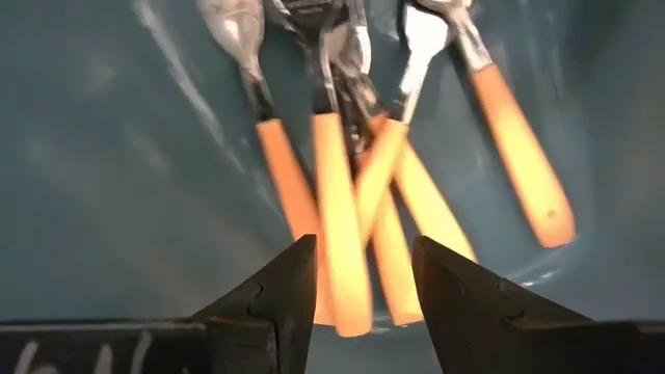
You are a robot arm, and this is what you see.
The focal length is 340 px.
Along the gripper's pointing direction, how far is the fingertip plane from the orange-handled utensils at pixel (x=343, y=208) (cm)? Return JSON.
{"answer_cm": 3.2}
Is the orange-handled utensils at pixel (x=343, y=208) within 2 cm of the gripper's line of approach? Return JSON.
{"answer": true}
